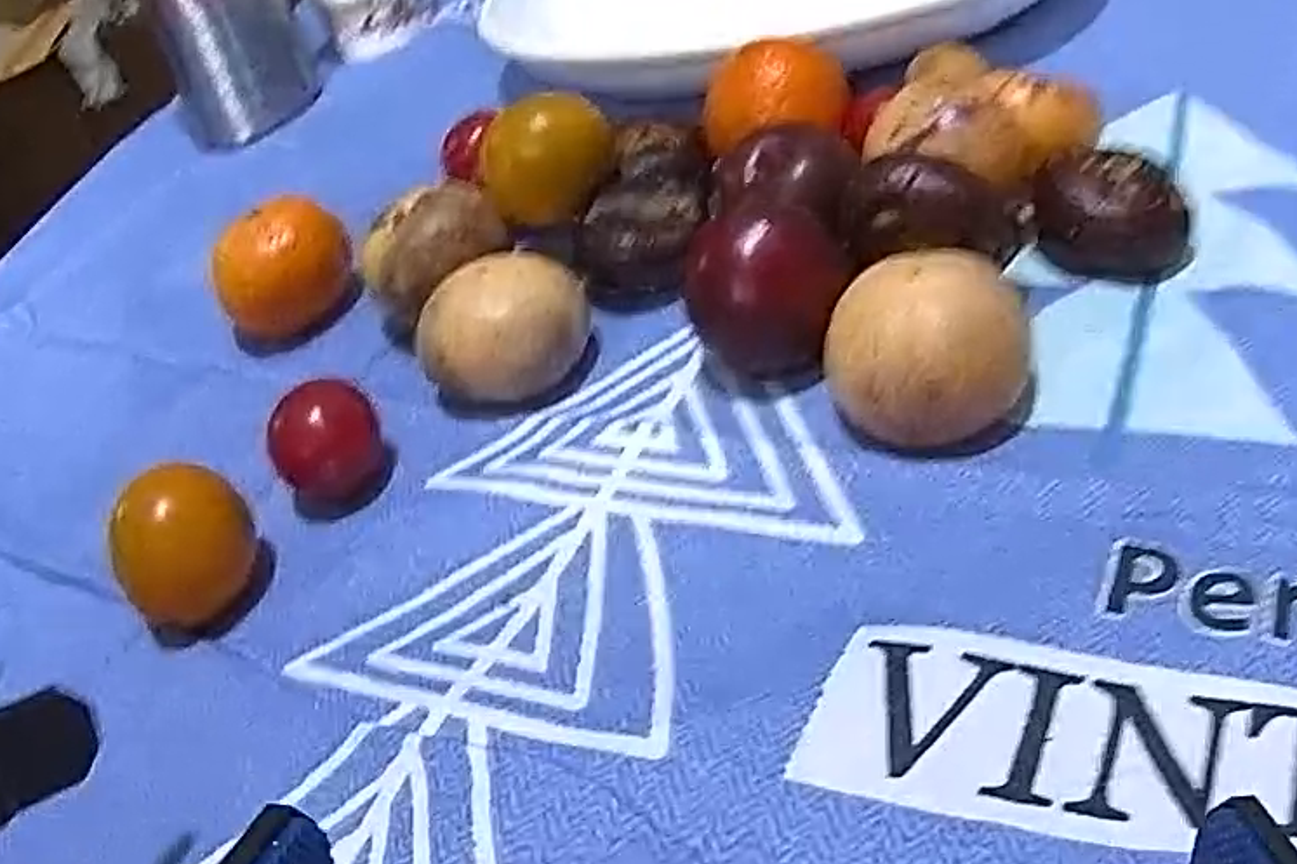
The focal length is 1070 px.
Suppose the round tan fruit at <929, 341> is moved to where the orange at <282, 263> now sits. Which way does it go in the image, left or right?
left
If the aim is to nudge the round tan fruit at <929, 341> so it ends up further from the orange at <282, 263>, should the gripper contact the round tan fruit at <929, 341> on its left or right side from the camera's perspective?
left
